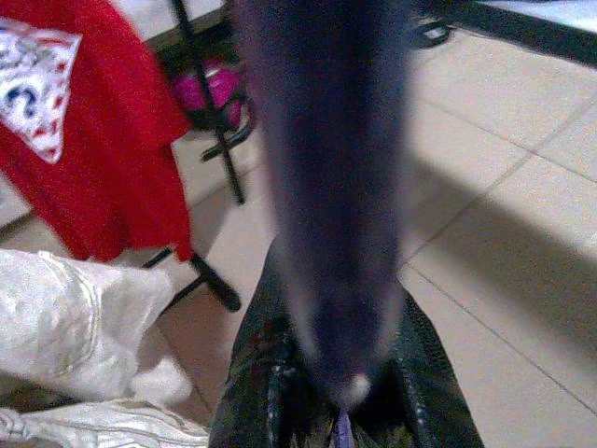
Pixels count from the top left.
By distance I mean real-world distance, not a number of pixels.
Please give distance of the point at (536, 333) from the point at (218, 273). Answer: The point at (536, 333) and the point at (218, 273) are 68.1 centimeters apart.
What distance separates the point at (498, 315) from the camera? Answer: Along the camera's viewing axis, the point at (498, 315) is 77.1 centimeters out.
Checking: how far is the point at (52, 37) from my camera right now? Answer: By my estimate, the point at (52, 37) is 47.2 centimeters from the camera.
Are the camera and the point at (118, 73) separated by more than 37 centimeters? Return a boolean. Answer: true
Measure how far the point at (498, 315) and the point at (117, 63) are from each other. Answer: Straight-line distance, the point at (498, 315) to the point at (117, 63): 81.0 centimeters.
